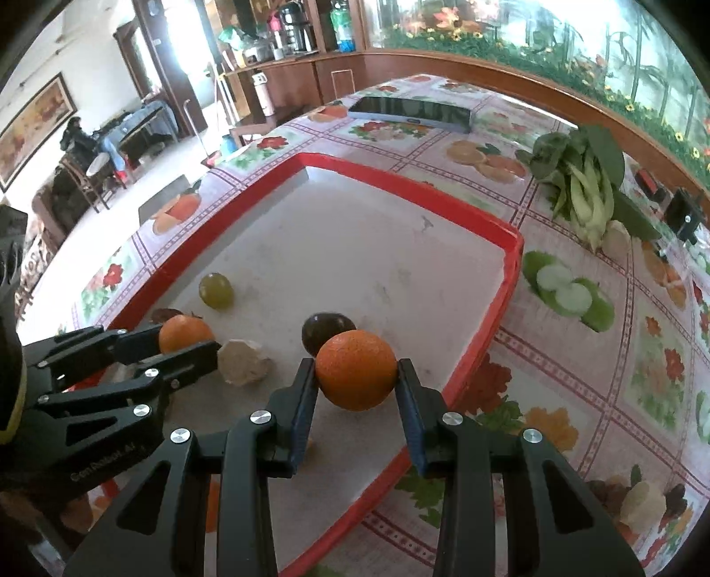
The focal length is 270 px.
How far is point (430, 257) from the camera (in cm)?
17.2
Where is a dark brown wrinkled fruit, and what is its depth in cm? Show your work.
Position in the image: (321, 327)
Endpoints: (302, 343), (343, 315)
Size in pixels = √((343 − 302)² + (343 − 315)²) = 50 px
Actual size ≈ 2.5 cm
Depth = focal length × actual size / size in pixels = 270 × 2.5 / 50 = 13.5 cm
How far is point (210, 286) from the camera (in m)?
0.163
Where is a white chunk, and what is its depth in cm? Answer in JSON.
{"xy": [242, 363], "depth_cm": 12.6}
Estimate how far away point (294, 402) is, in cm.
8.6
